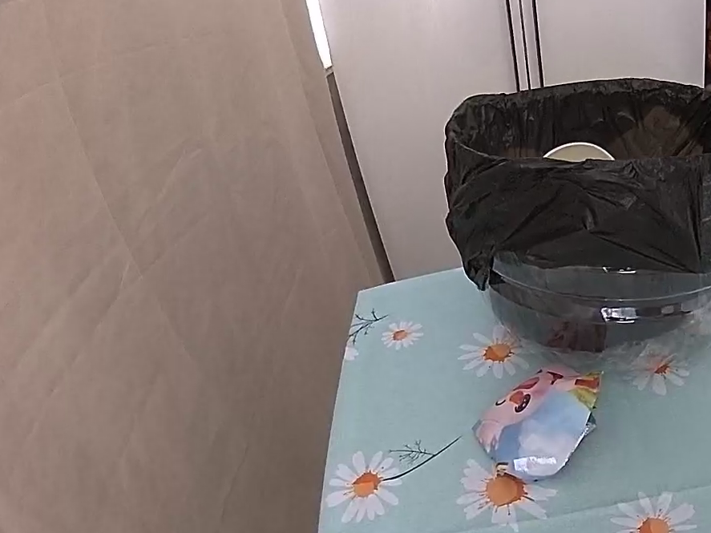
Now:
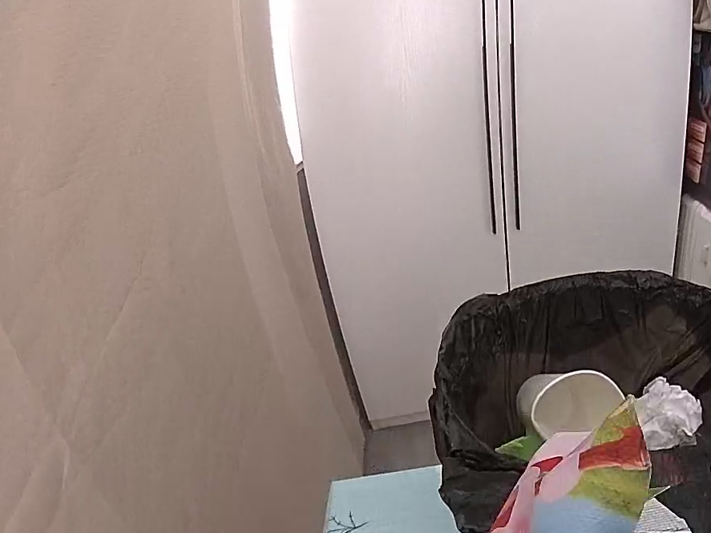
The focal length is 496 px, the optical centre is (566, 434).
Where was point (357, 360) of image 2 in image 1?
[392, 249]
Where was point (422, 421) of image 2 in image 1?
hidden
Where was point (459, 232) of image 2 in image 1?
hidden
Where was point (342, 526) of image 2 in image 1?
[364, 320]
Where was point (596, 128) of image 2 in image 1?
[617, 21]
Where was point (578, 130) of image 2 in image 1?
[599, 23]
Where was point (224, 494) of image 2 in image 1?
[258, 337]
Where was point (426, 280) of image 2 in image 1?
hidden
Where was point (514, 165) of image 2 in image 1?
[538, 56]
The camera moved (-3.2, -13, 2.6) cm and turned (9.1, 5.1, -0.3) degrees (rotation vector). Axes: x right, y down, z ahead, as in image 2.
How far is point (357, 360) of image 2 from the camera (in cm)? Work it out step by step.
In image 1: (392, 249)
Lens distortion: too large to triangulate
Depth ≈ 139.1 cm
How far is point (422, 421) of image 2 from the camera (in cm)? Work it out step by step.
In image 1: hidden, so can't triangulate
Depth ≈ 161.0 cm
